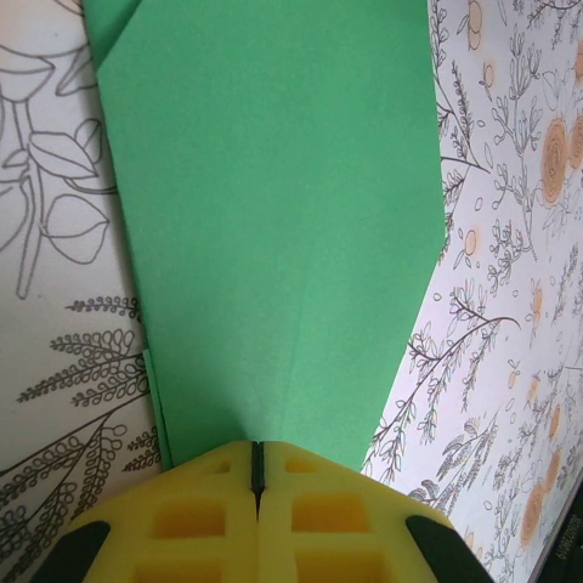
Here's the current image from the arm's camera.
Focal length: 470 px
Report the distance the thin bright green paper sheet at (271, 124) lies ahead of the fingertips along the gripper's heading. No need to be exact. 1in
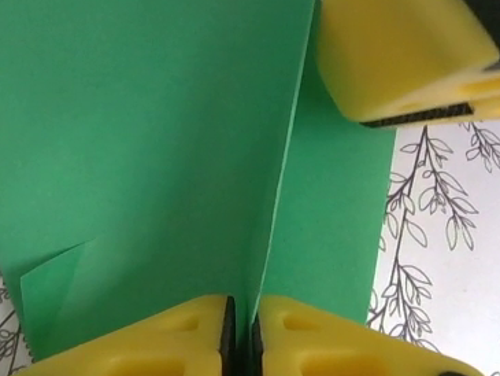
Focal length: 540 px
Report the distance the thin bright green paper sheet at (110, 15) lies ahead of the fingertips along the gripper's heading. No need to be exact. 2in
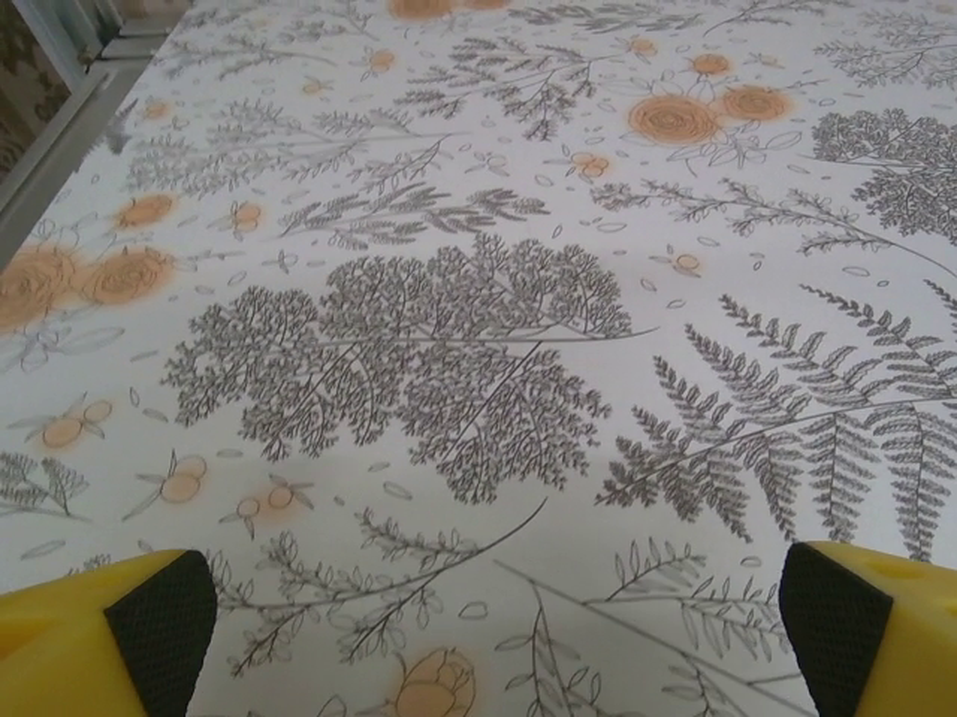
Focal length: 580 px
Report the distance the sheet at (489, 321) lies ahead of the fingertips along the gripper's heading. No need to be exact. 5in
